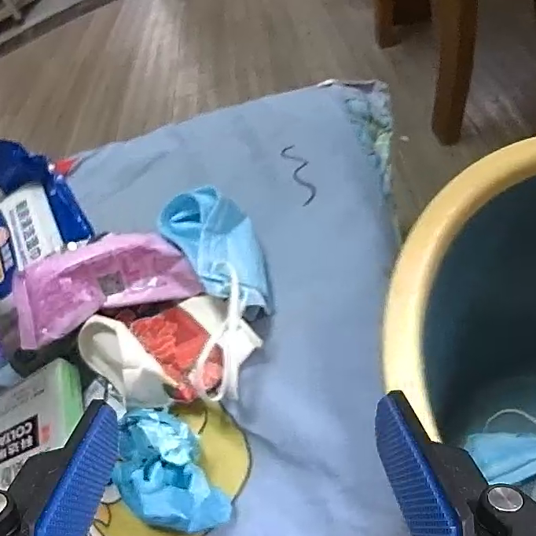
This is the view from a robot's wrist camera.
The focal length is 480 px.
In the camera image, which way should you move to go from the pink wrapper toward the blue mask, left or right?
Right.
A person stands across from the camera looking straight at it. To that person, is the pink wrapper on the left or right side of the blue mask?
Right.
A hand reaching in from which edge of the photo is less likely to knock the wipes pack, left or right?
Right.
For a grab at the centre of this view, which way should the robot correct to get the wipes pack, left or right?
Left.
